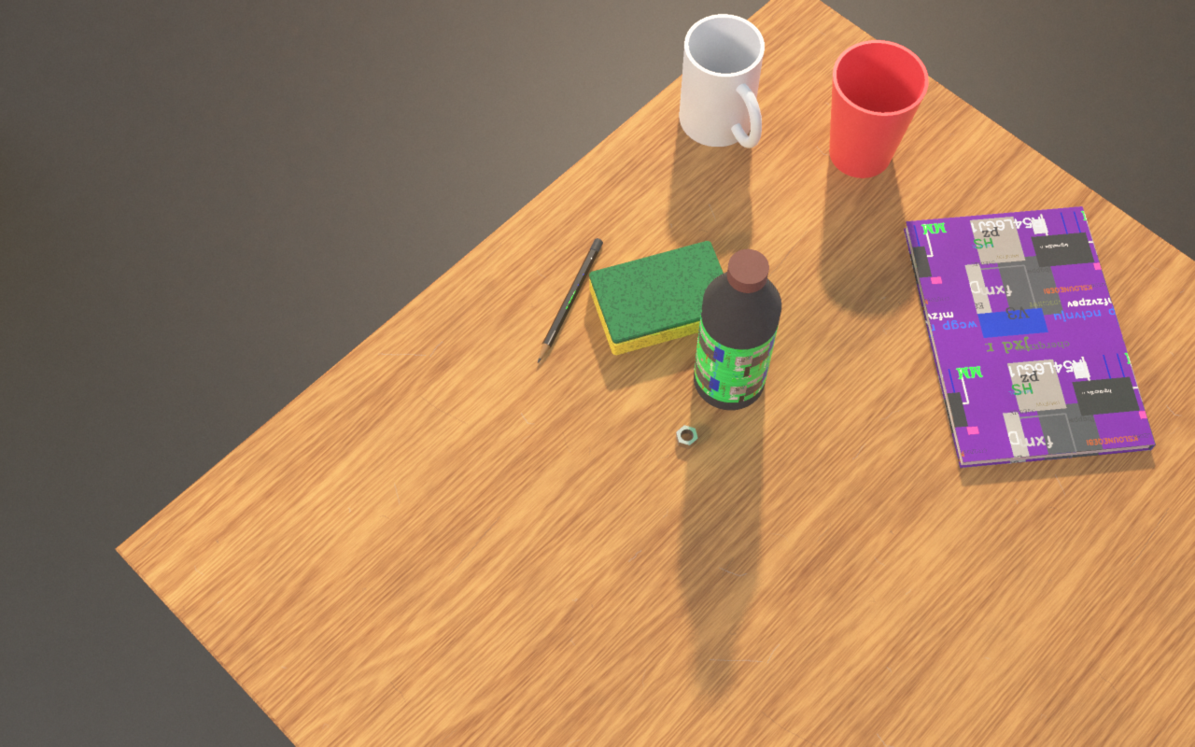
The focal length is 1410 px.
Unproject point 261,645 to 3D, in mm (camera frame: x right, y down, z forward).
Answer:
(-259, 210, 1087)

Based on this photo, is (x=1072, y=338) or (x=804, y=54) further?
(x=804, y=54)

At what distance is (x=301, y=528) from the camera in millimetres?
1131

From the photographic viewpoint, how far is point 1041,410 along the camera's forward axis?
1.163m

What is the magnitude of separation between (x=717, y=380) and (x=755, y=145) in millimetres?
243

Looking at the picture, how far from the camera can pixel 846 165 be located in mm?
1274

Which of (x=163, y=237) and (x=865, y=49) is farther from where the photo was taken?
(x=163, y=237)

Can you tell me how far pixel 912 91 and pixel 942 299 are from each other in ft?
0.606

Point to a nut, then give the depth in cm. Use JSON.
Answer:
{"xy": [686, 443], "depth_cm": 115.5}

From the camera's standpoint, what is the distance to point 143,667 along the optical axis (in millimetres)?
1723

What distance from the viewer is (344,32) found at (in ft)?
7.153

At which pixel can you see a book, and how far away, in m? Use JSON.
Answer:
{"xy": [1025, 338], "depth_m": 1.194}

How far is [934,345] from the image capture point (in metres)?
1.199

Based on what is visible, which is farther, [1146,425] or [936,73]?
[936,73]

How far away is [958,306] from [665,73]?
103.5 centimetres

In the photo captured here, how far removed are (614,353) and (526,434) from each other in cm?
10.4

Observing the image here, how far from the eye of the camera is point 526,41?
2.170m

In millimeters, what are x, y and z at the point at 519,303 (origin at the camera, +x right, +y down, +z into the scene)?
(-68, -60, 1226)

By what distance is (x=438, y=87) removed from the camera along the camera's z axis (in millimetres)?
2130
